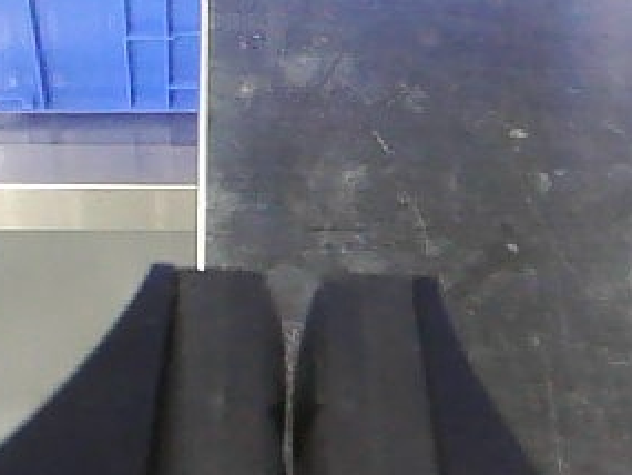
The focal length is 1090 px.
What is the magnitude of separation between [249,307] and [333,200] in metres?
0.201

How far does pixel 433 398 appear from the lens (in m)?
0.099

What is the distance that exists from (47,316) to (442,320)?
3.669ft

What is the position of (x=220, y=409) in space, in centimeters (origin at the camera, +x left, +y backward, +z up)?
(0.8, -9.8, -1.5)

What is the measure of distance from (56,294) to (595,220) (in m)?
0.957

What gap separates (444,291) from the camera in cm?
29.9

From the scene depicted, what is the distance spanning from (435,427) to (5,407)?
1088 millimetres

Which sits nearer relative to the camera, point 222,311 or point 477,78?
point 222,311

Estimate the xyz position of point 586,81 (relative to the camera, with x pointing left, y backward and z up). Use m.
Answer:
(-0.085, -0.347, 0.049)

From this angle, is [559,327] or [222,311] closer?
[222,311]

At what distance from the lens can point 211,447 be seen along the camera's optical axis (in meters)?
0.093

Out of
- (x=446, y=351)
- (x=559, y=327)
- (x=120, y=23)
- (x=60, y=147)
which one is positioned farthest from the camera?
(x=60, y=147)

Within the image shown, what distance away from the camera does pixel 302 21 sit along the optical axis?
0.350 meters

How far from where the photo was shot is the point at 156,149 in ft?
2.661

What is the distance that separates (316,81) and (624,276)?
105mm

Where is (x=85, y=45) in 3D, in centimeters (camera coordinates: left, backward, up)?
(16.3, -76.1, 13.5)

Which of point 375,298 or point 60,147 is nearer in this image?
point 375,298

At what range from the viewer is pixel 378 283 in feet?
0.374

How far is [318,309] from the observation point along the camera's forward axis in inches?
4.36

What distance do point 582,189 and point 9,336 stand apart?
3.094 ft

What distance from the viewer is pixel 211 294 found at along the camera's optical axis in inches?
4.39

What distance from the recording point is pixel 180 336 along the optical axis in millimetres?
105

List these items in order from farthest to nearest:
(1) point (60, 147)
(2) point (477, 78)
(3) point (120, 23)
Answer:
(1) point (60, 147), (3) point (120, 23), (2) point (477, 78)
